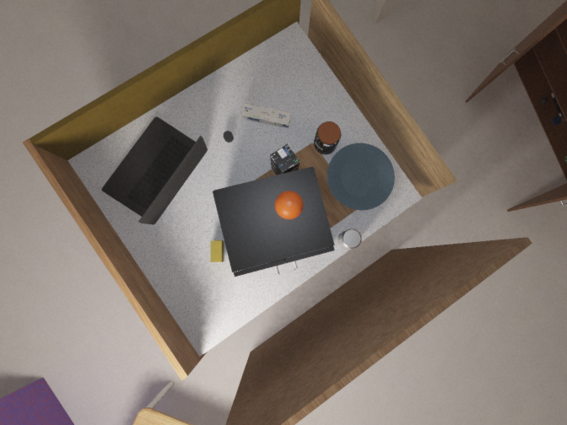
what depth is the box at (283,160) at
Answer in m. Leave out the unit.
1.34
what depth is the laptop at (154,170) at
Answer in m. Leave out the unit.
1.53
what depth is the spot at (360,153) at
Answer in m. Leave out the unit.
1.54
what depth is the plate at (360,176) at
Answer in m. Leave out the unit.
1.54
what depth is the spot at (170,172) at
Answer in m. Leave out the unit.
1.53
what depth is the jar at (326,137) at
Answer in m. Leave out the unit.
1.41
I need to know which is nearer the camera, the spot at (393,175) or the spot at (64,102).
spot at (393,175)
